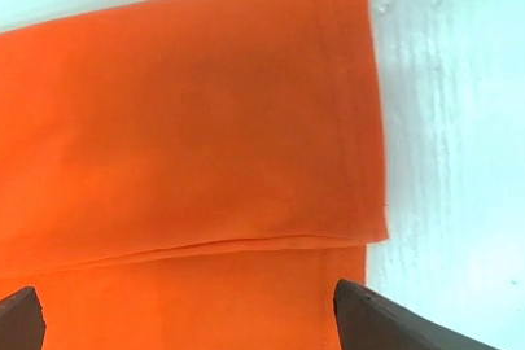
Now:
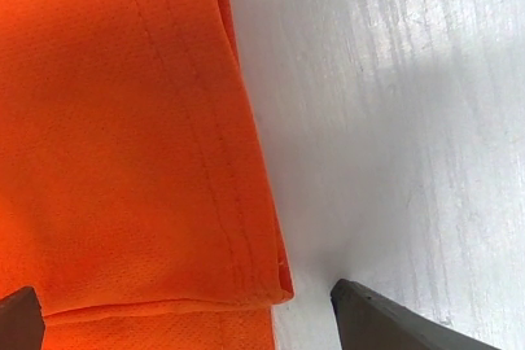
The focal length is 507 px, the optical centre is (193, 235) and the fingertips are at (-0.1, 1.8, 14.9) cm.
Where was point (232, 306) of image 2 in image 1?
[341, 241]
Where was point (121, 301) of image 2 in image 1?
[252, 236]
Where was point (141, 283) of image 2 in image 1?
[271, 223]
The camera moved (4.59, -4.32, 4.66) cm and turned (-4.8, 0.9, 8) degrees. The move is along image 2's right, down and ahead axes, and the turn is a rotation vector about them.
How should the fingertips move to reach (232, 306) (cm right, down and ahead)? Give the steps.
In image 1: (341, 241)
Lens distortion: small
With the camera's turn undone = (341, 241) rotated by (4.8, -0.9, -8) degrees = (329, 179)
Shift in y = 179 − 306 = -127 px
Pixels from centre = 179 − 235 = -56 px
Depth = (focal length × move down − pixels from centre × move ahead) / shift = (507 × (-4.32) − (-56) × 4.66) / (-127) = (-2190.24 − (-260.96)) / (-127) = -1929.28 / (-127) = 15.2 cm
Right of the camera = (x − centre x) × depth / focal length = (232 − 193) × 15.2 / 507 = 1.2 cm
Down from the camera = (y − centre y) × depth / focal length = (306 − 235) × 15.2 / 507 = 2.1 cm
Offset = (right, down, depth) − fingertips = (1.2, 2.1, 15.2) − (-0.1, 1.8, 14.9) = (1.3, 0.3, 0.3) cm
Between the fingers? yes
